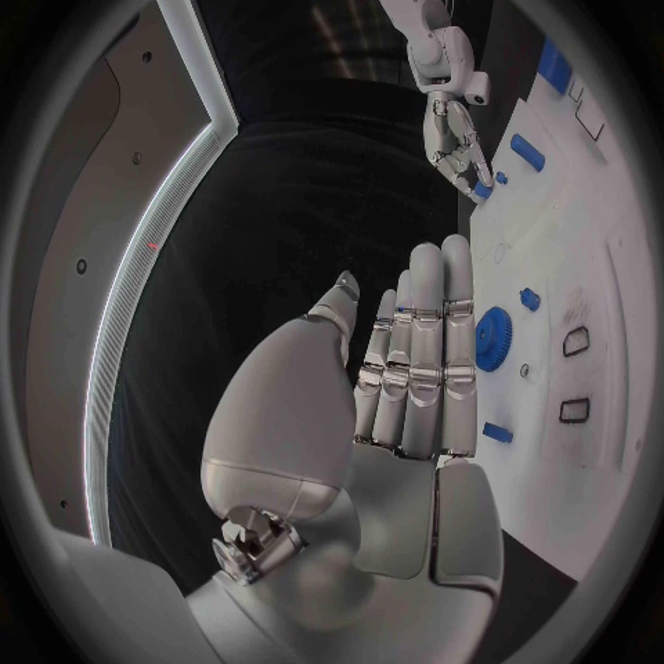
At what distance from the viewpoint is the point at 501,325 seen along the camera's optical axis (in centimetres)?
15.3

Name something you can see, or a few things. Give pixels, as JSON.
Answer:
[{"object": "palm", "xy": [403, 415]}]

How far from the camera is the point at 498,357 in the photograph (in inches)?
5.97

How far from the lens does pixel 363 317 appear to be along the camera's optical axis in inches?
25.07

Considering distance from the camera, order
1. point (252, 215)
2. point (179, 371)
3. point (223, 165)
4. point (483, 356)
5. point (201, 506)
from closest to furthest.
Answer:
1. point (483, 356)
2. point (201, 506)
3. point (179, 371)
4. point (252, 215)
5. point (223, 165)

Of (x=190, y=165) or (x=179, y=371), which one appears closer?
(x=179, y=371)

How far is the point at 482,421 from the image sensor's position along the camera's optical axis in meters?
0.16

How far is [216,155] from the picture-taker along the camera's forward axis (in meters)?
0.99

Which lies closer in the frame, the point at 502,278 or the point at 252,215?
the point at 502,278

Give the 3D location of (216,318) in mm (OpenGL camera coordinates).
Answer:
(-487, 47, -676)

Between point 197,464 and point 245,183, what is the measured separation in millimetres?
1110

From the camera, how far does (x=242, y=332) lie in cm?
65.2

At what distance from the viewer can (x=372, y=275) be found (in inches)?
26.13

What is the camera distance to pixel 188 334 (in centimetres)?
67.7

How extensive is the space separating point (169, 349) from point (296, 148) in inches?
41.82

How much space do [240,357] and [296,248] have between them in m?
0.40

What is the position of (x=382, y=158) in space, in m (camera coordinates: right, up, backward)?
(0.230, 0.700, -0.772)

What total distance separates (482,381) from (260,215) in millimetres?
922
